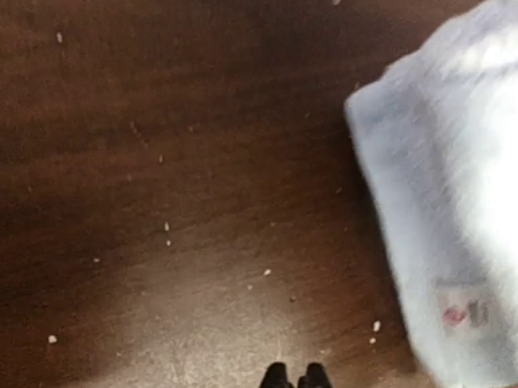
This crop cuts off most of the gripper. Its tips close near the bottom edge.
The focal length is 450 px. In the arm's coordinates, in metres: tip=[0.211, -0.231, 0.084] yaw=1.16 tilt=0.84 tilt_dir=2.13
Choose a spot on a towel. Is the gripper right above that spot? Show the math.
Towel: at (513, 145)
Spot straight below the gripper: (187, 332)
Offset right in the picture ~ 0.053 m
Offset up in the picture ~ 0.057 m
Picture right, in the arm's axes = (cos(yaw), sin(yaw)) = (cos(1.16), sin(1.16)) = (0.399, 0.917)
Picture up, in the arm's axes = (-sin(yaw), cos(yaw)) = (-0.917, 0.399)
Move = offset right * picture right + offset up * picture up = 0.053 * (0.399, 0.917) + 0.057 * (-0.917, 0.399) = (-0.031, 0.071) m
Goal = tip + move = (0.211, -0.231) + (-0.031, 0.071) = (0.180, -0.160) m
Distance to move = sqrt((-0.031)**2 + 0.071**2) = 0.077 m
Lined up (within 0.02 m)? 0.077 >= 0.02, so no
